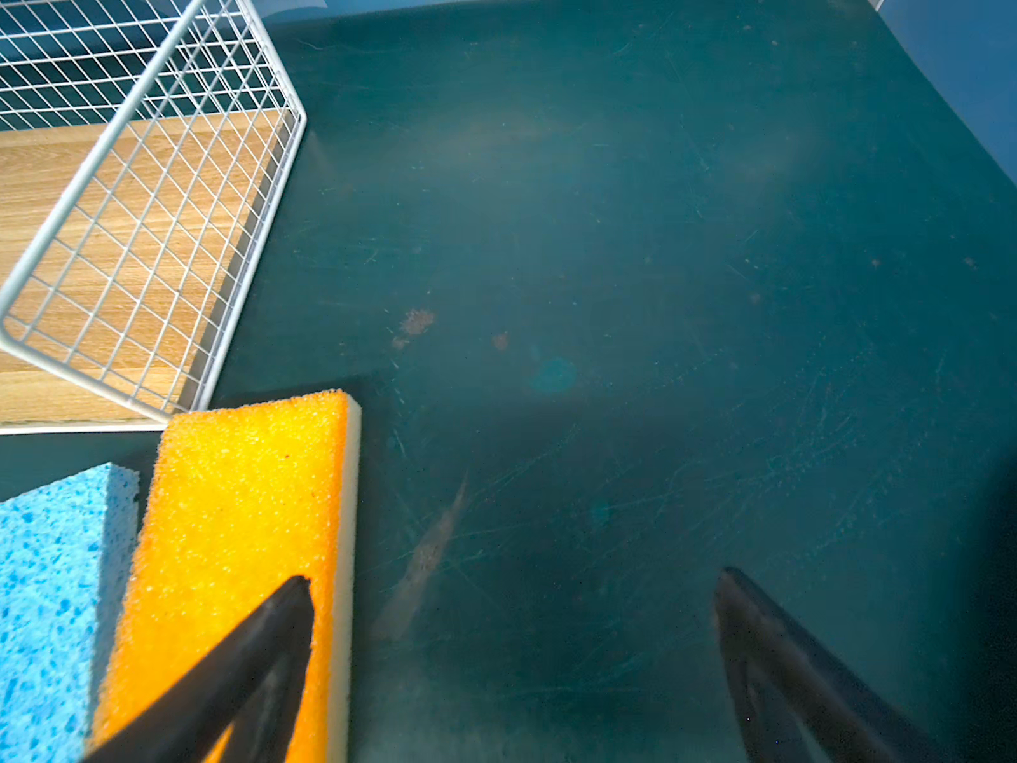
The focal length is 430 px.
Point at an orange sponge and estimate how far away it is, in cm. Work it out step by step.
Location: (241, 528)
Endpoints: (132, 567), (353, 578)
Size in pixels = √((353 - 132)² + (578 - 567)²) = 221 px
True size ≈ 7.9 cm
Distance = focal length · true size / size in pixels = 430 · 7.9 / 221 = 15.4 cm
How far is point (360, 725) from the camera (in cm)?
13.9
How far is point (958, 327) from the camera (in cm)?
18.4
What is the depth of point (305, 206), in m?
0.245
